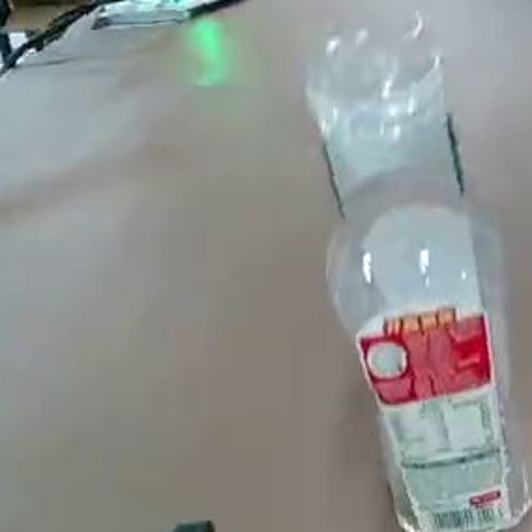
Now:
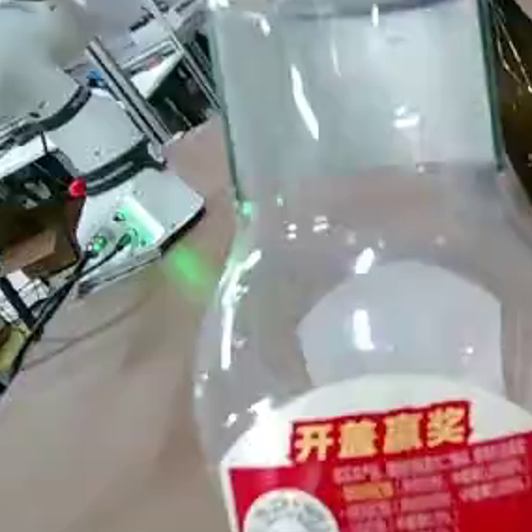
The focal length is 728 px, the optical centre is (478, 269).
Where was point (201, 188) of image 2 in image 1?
out of view
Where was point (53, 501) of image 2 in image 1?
[14, 162]
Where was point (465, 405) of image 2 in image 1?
moved
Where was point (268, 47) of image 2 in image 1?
out of view
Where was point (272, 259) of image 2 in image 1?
out of view
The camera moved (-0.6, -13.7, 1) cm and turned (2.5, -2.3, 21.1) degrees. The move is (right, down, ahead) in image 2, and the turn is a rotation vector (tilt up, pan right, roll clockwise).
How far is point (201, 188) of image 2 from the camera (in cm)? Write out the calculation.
In image 1: out of view, so can't triangulate
Estimated depth ≈ 131.4 cm
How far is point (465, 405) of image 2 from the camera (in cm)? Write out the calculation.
In image 1: it moved, so can't triangulate
Estimated depth ≈ 9.2 cm
